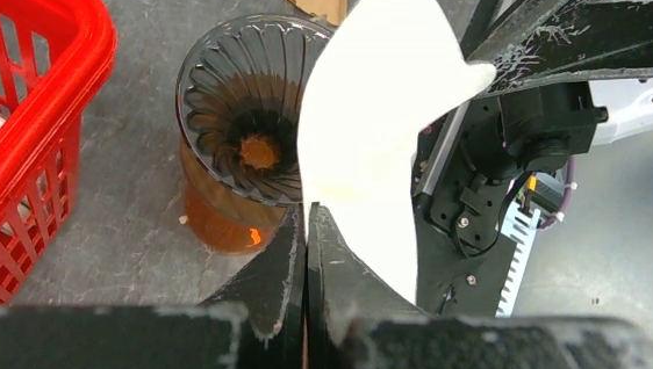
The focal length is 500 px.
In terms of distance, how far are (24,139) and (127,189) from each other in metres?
0.246

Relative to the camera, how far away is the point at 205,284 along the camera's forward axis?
40.9 cm

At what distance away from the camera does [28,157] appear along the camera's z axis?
6.97 inches

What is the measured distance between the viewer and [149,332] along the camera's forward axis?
0.033 m

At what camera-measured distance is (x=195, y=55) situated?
0.250 meters

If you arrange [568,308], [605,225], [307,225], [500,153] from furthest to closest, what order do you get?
[605,225] → [568,308] → [500,153] → [307,225]

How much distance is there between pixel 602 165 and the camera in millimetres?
586

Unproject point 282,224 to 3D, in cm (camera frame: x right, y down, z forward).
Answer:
(-1.0, 0.9, 12.0)

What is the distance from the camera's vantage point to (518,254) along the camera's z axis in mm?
511

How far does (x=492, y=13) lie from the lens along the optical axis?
615mm

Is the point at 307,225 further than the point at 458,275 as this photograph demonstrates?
No

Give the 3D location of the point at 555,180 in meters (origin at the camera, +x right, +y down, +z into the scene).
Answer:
(0.248, -0.005, 0.549)

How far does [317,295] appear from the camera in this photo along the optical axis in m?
0.083

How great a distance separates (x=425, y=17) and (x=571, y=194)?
488 mm

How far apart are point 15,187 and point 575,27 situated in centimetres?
18.7

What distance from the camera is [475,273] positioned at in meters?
0.485

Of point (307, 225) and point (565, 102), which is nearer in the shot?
point (307, 225)

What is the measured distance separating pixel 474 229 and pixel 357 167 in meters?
0.375

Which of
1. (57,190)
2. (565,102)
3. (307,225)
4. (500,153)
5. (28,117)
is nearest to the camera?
(307,225)

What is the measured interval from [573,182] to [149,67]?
450 millimetres

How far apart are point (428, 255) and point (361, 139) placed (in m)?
0.357

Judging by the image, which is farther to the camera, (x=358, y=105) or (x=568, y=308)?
(x=568, y=308)

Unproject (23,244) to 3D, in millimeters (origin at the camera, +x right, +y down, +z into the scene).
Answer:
(-178, 35, 292)
